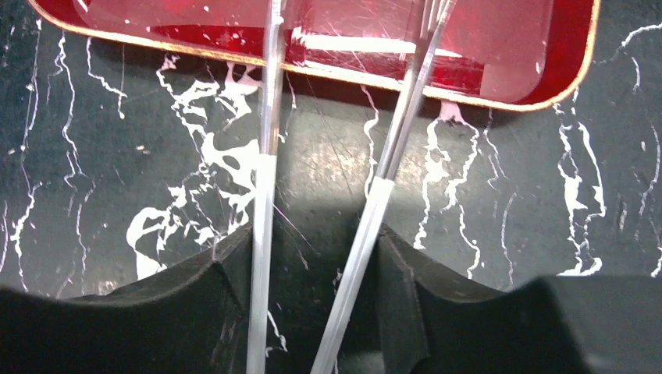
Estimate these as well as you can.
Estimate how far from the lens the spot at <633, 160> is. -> I'd say 158 mm.
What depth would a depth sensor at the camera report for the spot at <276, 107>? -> That's 157 mm.
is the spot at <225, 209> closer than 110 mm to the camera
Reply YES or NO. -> NO
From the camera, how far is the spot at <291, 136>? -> That's 157 mm.
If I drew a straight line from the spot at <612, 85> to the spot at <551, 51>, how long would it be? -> ~35 mm
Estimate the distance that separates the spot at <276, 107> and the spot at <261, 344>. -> Somewhere around 108 mm.
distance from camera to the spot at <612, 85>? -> Maybe 159 mm.
